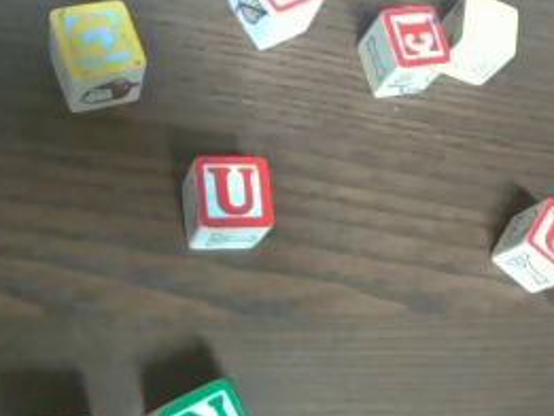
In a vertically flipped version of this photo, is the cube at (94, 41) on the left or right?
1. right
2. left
2.
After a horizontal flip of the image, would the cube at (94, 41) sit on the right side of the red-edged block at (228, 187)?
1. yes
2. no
1.
